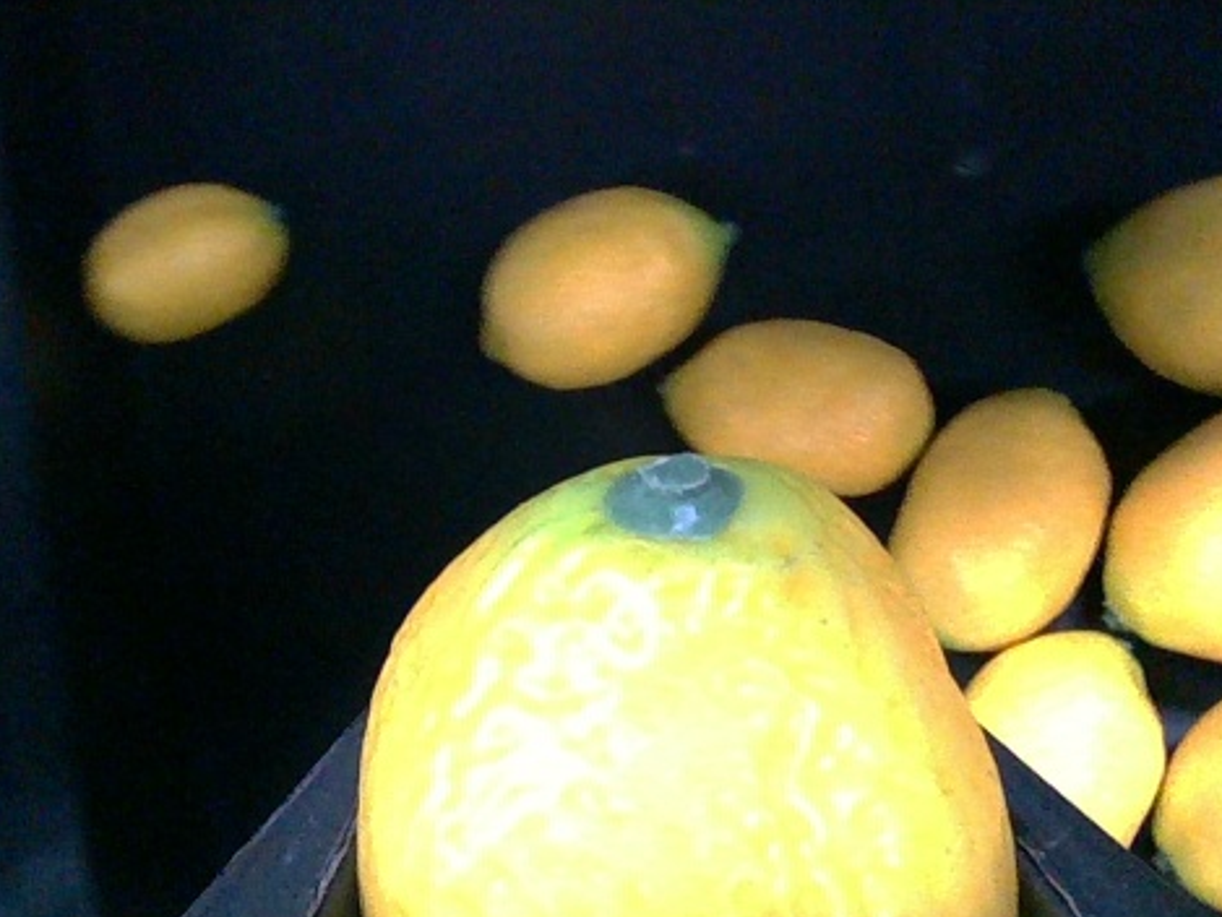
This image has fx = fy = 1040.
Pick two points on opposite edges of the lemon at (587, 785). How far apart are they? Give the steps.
Physical size: about 4.6 cm
Edge pixels: (360, 785), (999, 785)
Apparent size = 999 - 360 = 639 px
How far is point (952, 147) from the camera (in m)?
0.365
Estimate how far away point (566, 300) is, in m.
0.338
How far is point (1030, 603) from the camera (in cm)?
27.8
